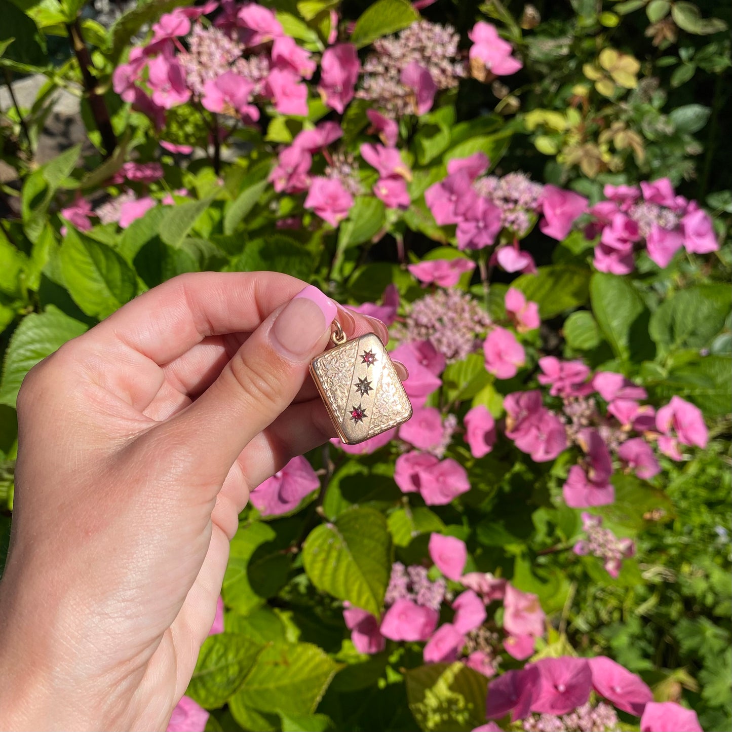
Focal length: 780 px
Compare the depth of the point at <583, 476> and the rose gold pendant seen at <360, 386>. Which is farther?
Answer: point at <583, 476>
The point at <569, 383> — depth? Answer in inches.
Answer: 11.6
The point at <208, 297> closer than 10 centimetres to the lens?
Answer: No.
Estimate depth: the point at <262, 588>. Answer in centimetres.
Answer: 29.6
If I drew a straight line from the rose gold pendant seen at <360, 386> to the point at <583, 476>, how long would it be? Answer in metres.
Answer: 0.118
